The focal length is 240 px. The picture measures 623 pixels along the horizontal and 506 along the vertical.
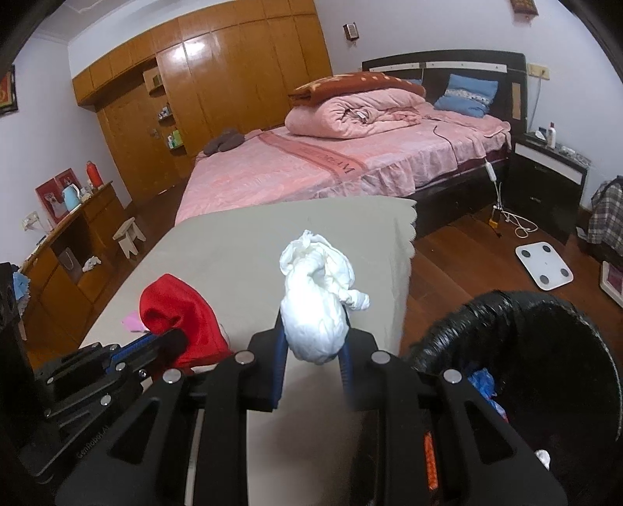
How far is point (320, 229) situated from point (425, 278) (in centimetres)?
67.7

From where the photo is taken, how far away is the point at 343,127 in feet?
3.300

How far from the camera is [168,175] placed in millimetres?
3099

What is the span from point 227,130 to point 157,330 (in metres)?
2.097

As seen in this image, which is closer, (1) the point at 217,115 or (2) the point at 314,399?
(2) the point at 314,399

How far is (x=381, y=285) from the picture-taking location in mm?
290

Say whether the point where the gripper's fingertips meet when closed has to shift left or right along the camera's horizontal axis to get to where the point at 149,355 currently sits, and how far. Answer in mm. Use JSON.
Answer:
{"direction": "left", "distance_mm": 93}

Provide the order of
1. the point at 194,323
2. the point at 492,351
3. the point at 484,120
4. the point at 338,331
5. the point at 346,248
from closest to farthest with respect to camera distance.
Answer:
the point at 338,331 → the point at 194,323 → the point at 492,351 → the point at 346,248 → the point at 484,120

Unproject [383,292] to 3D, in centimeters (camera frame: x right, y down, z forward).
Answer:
(8.7, 4.5, 28.0)

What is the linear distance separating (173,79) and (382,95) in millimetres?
2759

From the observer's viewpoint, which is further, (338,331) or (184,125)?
(184,125)

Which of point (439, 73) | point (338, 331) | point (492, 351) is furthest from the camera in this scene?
point (439, 73)

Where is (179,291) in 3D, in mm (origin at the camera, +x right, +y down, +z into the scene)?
(-88, 24, 139)

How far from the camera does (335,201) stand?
1.512 feet

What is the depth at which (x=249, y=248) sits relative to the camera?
0.410 meters

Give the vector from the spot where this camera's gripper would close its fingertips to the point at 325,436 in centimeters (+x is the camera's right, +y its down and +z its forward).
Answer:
(1.0, 12.1, 3.4)

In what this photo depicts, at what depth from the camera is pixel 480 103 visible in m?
1.002

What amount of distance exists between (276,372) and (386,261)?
0.275 meters

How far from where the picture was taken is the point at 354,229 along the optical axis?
1.267 feet

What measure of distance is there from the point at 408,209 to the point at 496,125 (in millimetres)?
1312

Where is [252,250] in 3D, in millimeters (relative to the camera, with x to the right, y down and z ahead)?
(-102, -8, 404)

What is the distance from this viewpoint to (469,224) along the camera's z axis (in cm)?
106.9

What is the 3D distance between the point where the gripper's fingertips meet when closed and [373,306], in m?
0.157

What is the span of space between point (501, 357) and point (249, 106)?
3413 millimetres

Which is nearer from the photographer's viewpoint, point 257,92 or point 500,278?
point 500,278

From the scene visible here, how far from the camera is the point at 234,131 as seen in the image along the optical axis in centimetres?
177.3

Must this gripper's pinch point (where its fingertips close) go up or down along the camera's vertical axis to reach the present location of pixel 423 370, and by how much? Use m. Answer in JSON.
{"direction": "down", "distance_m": 0.056}
